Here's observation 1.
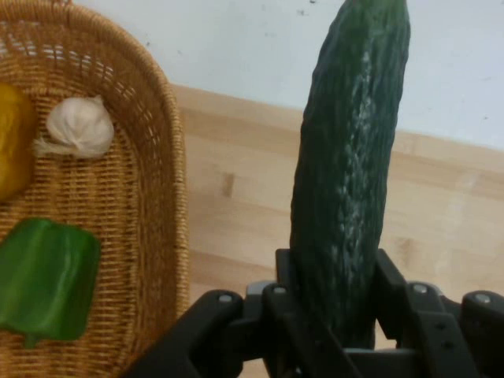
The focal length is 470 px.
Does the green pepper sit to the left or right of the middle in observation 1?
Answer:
Left.
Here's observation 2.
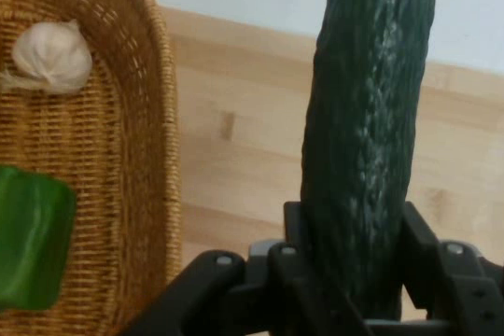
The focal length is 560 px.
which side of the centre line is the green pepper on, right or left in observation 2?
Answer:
Left.
